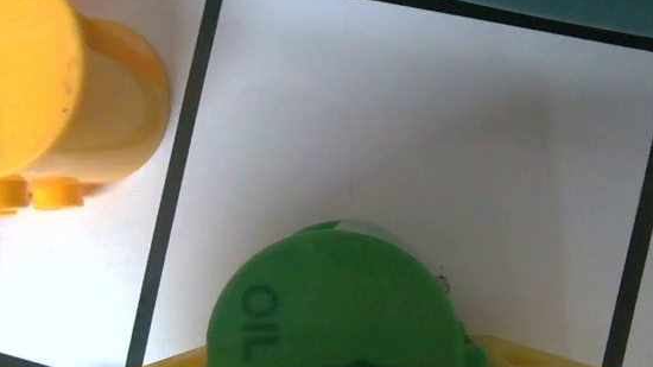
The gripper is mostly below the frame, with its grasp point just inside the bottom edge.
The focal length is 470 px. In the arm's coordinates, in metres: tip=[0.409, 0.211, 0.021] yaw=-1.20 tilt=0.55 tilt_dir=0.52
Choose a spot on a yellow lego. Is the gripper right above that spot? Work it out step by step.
Yellow lego: at (44, 80)
Spot straight below the gripper: (350, 364)
Offset right in the image ≈ -0.046 m
Offset up in the image ≈ 0.051 m
Image right, in the arm's axes = (cos(yaw), sin(yaw)) = (cos(-1.20), sin(-1.20)) = (0.362, -0.932)
Image up, in the arm's axes = (-sin(yaw), cos(yaw)) = (0.932, 0.362)
Move = offset right × image right + offset up × image up = -0.046 × (0.362, -0.932) + 0.051 × (0.932, 0.362) = (0.031, 0.061) m
Target = tip + move = (0.409, 0.211) + (0.031, 0.061) = (0.440, 0.272) m
Length of the move = √(0.031² + 0.061²) = 0.068 m
Lined up (within 0.02 m)? 0.068 ≥ 0.02, so no
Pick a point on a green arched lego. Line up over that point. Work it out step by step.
Green arched lego: at (334, 365)
Spot straight below the gripper: (350, 364)
Offset right in the image ≈ 0.000 m
Offset up in the image ≈ 0.006 m
Image right, in the arm's axes = (cos(yaw), sin(yaw)) = (cos(-1.20), sin(-1.20)) = (0.362, -0.932)
Image up, in the arm's axes = (-sin(yaw), cos(yaw)) = (0.932, 0.362)
Move = offset right × image right + offset up × image up = 0.000 × (0.362, -0.932) + 0.006 × (0.932, 0.362) = (0.006, 0.002) m
Target = tip + move = (0.409, 0.211) + (0.006, 0.002) = (0.415, 0.213) m
Length of the move = √(0.006² + 0.002²) = 0.006 m
Already lined up (within 0.02 m)? 0.006 < 0.02, so yes
